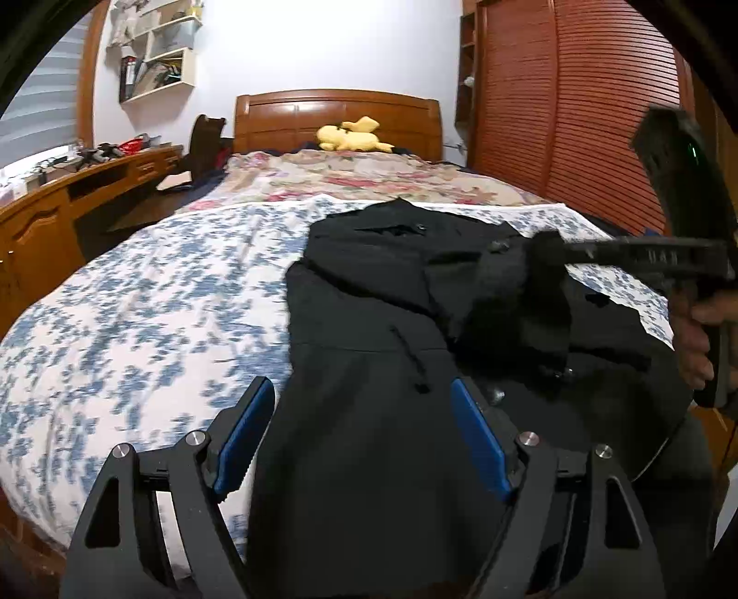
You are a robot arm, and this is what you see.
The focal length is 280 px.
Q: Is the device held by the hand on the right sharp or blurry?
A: Blurry
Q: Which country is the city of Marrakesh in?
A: Morocco
Q: Looking at this photo, what's the depth of the yellow plush toy at (352, 135), in m? A rough figure will do.
A: Roughly 1.49m
Q: Tell me how far into the scene the wooden headboard at (337, 115) sits, measured from the camera. Answer in m. A rough figure will do.
A: Roughly 1.54m
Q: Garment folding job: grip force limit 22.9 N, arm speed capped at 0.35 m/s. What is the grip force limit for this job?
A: 22.9 N
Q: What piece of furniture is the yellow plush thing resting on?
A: The bed
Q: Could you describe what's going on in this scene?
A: A black garment is spread out on a bed covered with patterned fabric, with gripper jaws with blue pads in the foreground. On the right, a hand holds another dark gripper-like device up to the garment. The bedroom also has a wooden headboard, a curved desk on the left and reddish-brown slatted doors on the right.
